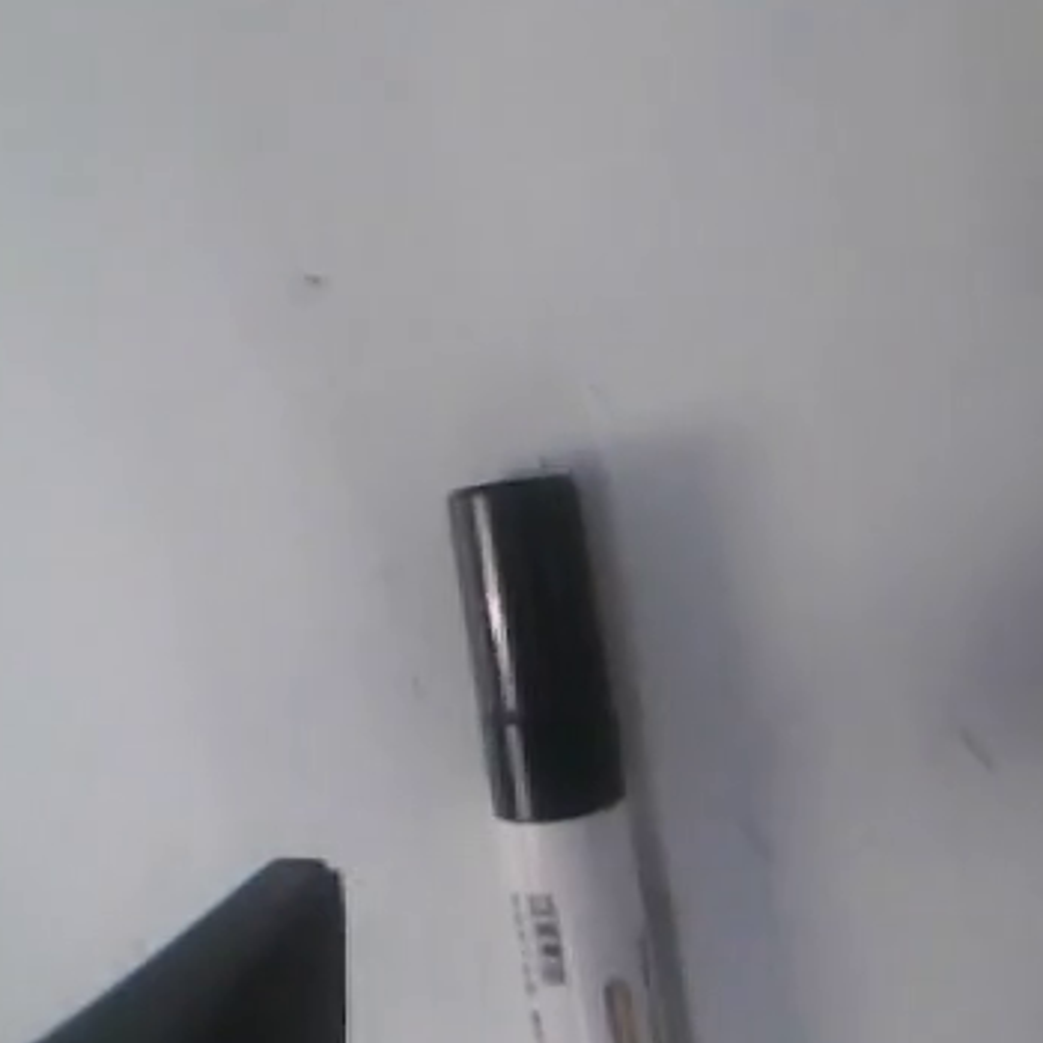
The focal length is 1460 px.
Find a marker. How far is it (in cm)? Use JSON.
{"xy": [573, 898], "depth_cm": 15.6}
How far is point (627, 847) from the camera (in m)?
0.159
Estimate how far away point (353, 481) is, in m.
0.157
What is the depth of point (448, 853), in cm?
16.2
